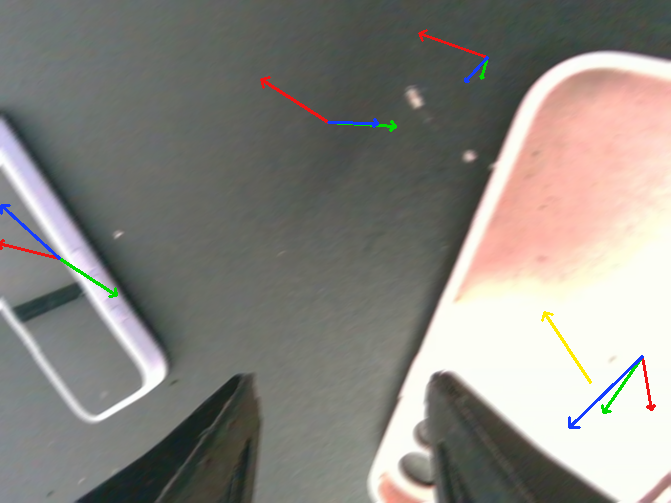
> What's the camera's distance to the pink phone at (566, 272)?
Roughly 10.4 cm.
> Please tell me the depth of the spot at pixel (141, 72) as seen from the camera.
Roughly 14.5 cm from the viewpoint.
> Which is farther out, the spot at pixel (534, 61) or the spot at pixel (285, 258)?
It would be the spot at pixel (285, 258).
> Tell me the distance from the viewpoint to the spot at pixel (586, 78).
It's 8.7 cm away.
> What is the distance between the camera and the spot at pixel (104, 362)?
19.1 cm from the camera.
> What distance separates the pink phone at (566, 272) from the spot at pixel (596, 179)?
Roughly 2.4 cm.
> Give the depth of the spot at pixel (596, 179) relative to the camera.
I'd say 9.4 cm.
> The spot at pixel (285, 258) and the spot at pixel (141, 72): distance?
Close to 8.4 cm.
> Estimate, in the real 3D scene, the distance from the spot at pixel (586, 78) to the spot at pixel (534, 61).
1.4 cm or so.
